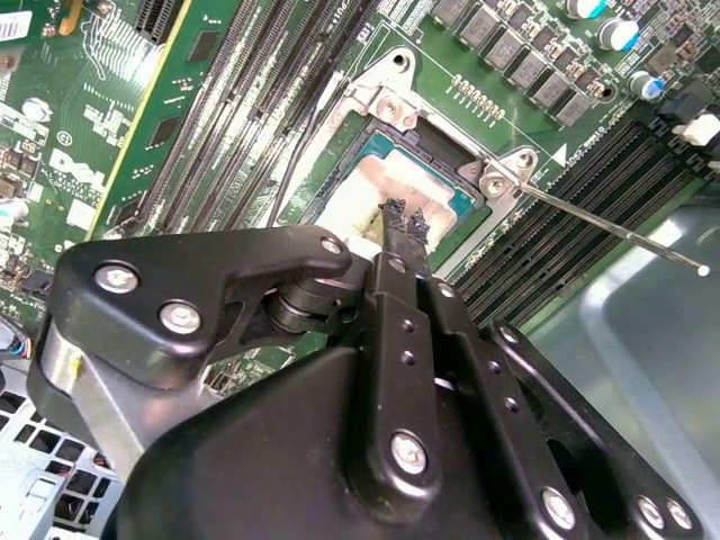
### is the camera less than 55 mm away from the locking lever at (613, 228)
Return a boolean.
false

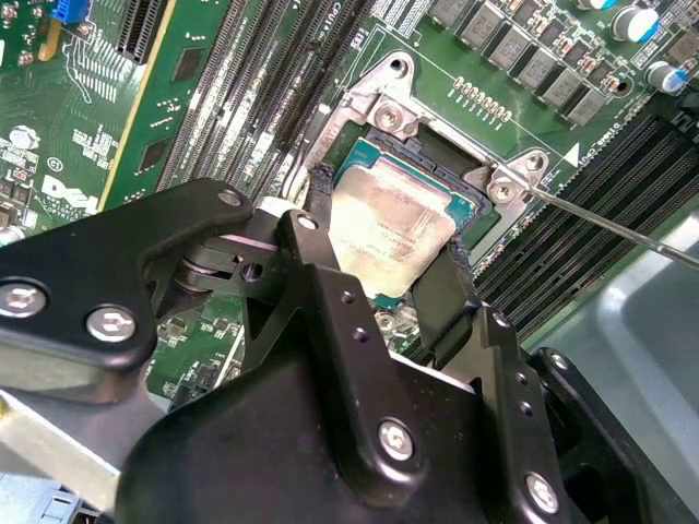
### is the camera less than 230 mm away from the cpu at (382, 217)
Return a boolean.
true

